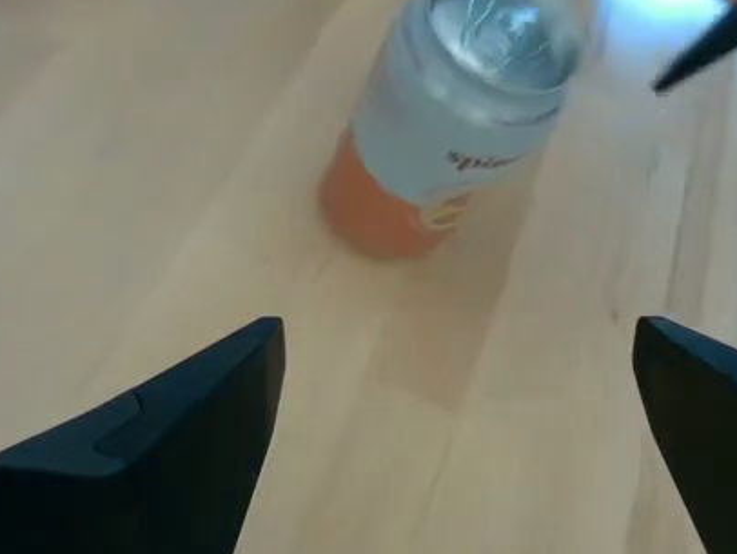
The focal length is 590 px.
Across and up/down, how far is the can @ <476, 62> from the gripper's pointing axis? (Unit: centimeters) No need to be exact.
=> right: 1 / up: 4
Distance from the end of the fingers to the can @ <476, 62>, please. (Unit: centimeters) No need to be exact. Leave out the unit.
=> 10
